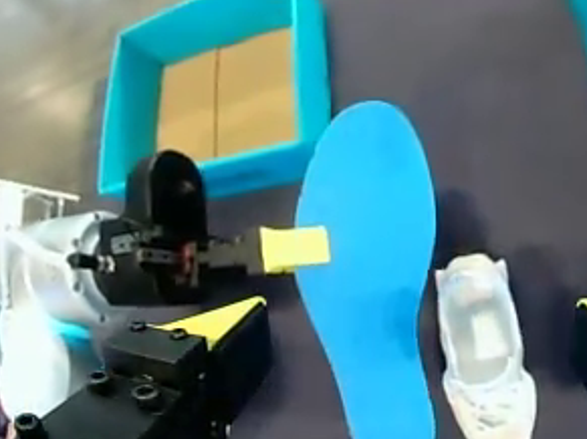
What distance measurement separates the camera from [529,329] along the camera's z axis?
1.598 ft

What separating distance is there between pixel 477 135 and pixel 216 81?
46.9cm

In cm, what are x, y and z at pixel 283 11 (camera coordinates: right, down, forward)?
(-3.3, -34.5, 65.9)

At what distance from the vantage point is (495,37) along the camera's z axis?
551mm

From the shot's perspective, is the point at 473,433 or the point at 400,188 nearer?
the point at 400,188

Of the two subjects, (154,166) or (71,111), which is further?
(71,111)

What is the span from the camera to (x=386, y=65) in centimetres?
62.0

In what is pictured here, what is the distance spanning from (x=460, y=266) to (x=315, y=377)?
0.291 m

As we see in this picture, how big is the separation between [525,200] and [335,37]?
0.406 metres

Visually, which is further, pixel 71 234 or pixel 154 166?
pixel 71 234

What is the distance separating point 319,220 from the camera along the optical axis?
0.264 m

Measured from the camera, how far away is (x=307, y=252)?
0.259m

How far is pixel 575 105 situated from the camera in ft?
1.603

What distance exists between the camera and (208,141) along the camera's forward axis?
731mm

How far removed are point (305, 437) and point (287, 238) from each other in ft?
1.559

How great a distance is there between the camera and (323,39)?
662 mm

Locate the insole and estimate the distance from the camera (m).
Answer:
(372, 262), 0.256 m

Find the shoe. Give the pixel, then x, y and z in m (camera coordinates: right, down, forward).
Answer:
(483,353), at (0.211, 0.166, 0.449)

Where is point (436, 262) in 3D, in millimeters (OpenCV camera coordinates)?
(191, 62, 552)
